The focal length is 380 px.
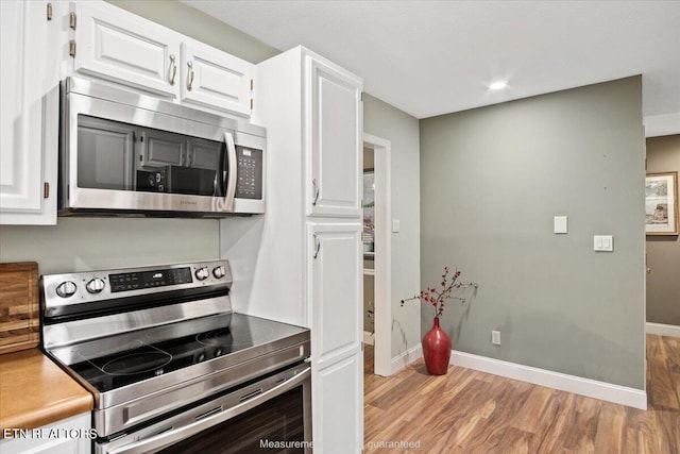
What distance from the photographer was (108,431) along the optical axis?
3.45 feet

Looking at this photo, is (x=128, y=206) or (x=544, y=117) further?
(x=544, y=117)

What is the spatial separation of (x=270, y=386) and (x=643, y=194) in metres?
2.88

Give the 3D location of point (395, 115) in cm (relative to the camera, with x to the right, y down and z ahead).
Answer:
(51, -103, 353)

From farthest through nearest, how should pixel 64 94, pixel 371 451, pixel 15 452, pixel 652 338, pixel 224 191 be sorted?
pixel 652 338 → pixel 371 451 → pixel 224 191 → pixel 64 94 → pixel 15 452

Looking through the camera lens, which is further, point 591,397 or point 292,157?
point 591,397

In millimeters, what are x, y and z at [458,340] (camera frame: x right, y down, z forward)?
(1121, 1075, 3623)

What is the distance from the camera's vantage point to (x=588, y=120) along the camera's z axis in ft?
9.74

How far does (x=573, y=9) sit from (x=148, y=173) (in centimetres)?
218

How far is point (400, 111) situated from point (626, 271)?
223 cm

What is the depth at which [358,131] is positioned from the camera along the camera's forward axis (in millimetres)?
2062

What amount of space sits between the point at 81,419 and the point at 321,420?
1042 mm

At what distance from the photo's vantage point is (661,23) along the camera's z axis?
209cm

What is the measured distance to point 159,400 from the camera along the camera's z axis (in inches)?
45.4

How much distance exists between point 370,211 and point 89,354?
3264mm

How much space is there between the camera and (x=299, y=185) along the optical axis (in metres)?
1.74

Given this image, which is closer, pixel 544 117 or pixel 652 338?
pixel 544 117

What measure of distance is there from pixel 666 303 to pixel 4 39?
238 inches

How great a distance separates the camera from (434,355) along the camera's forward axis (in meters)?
3.30

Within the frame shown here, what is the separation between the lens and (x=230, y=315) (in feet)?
6.45

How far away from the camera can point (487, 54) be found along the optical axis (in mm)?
2471

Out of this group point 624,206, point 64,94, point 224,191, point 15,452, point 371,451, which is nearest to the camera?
point 15,452

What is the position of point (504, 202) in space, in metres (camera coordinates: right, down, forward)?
(1.45, -0.22, 3.38)
